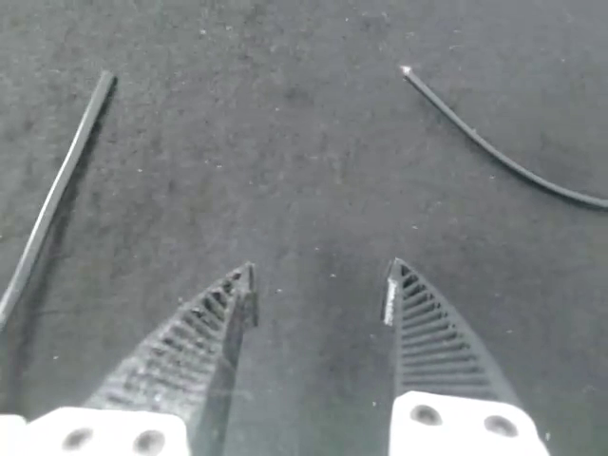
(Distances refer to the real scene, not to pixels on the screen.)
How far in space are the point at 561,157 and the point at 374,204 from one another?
0.263 feet

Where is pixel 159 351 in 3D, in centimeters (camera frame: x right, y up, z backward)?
(-3.0, -2.8, -9.4)

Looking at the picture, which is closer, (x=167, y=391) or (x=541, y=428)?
(x=167, y=391)

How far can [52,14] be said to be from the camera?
0.19 metres

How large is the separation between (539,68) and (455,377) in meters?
0.16

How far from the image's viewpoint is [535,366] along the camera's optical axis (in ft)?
0.52

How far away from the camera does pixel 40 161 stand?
0.18m

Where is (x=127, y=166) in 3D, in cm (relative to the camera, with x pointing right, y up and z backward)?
(-6.9, 2.2, -17.6)

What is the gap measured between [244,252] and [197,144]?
0.162ft

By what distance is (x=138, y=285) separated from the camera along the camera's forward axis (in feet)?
0.54

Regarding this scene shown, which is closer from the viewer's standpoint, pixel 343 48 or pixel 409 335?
pixel 409 335

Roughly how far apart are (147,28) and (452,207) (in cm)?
15.2

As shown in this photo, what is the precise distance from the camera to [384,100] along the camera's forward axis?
0.18 metres

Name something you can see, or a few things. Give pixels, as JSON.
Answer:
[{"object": "thin black cable", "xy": [52, 203]}]

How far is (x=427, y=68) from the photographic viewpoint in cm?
18.7

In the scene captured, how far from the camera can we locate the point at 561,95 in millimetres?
185

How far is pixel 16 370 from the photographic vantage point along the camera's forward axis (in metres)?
0.16

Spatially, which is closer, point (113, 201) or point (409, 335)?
point (409, 335)
